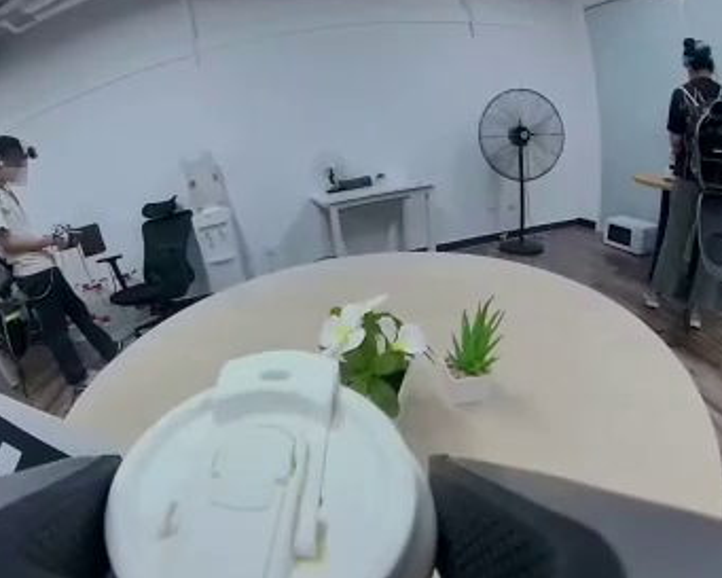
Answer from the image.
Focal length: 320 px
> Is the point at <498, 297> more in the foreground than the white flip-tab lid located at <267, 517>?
no
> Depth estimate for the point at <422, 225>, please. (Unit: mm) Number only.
2814
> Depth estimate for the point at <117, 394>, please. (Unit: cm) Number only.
40.8
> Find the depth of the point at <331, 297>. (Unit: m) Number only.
0.682
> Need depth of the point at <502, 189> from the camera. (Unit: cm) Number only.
301.5
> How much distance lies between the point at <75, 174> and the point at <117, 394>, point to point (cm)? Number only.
267.6
